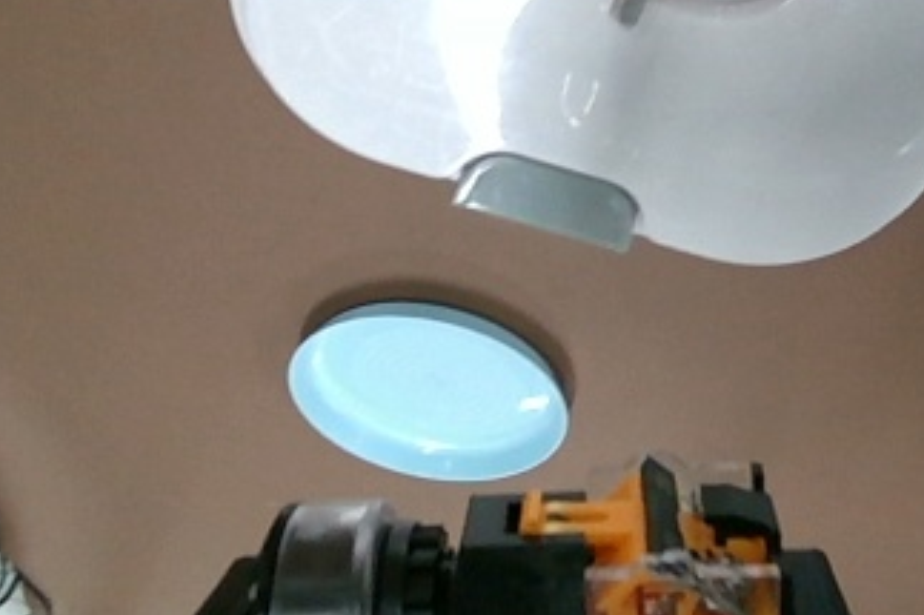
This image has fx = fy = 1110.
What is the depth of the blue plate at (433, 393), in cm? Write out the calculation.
Real size ≈ 18.1 cm
Edges: (293, 391), (562, 391)
Size in the image = 562 - 293 = 269 px
Distance from the camera = focal length × real size / size in the image = 1110 × 18.1 / 269 = 74.7 cm
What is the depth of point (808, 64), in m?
0.335
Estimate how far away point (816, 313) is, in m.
0.640
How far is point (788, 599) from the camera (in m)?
0.139
